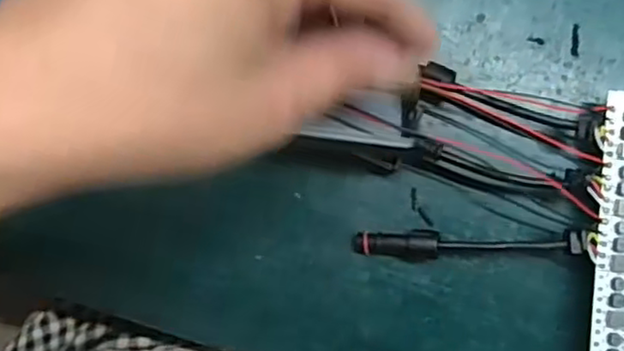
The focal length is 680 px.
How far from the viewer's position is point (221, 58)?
17.3 centimetres

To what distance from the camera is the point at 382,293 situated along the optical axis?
29.2 cm

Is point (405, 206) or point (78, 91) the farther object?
point (405, 206)

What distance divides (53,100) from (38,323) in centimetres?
29.8

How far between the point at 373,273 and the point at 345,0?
0.459ft

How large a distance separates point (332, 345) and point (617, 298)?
12.4 centimetres

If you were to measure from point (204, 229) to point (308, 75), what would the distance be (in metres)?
0.120

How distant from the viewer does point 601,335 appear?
26.5 cm

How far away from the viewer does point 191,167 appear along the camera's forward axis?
0.611 ft

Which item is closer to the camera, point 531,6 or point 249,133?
point 249,133

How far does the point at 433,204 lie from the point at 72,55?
165mm

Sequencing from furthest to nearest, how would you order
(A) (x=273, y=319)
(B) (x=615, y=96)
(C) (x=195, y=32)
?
(A) (x=273, y=319), (B) (x=615, y=96), (C) (x=195, y=32)

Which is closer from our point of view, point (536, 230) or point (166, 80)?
point (166, 80)

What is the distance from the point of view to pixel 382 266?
29.2 centimetres

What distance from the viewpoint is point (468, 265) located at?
0.289 meters

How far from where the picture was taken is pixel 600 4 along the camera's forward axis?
0.285m

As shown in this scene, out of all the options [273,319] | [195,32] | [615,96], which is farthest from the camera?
[273,319]

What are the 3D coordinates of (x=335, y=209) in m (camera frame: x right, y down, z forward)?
(0.011, 0.015, 0.295)

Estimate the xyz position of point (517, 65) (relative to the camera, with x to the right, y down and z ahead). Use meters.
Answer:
(0.090, -0.048, 0.289)

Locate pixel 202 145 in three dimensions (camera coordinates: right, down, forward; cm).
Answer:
(-2.7, -0.7, 18.1)

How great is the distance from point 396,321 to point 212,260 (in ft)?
0.270

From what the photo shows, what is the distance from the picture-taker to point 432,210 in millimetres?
291

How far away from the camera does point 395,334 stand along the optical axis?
0.291 m
